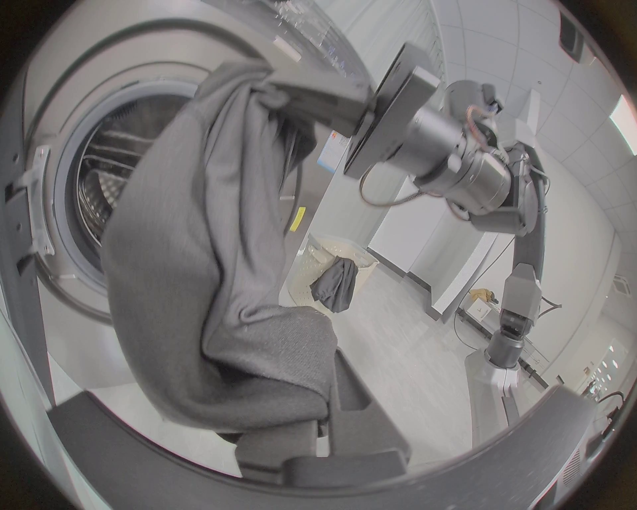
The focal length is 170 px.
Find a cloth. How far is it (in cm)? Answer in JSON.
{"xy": [332, 289], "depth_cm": 67.4}
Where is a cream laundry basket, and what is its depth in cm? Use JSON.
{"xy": [319, 254], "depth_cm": 74.5}
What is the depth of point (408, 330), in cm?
112.4
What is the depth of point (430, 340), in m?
1.119
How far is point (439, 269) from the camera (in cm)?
217.5
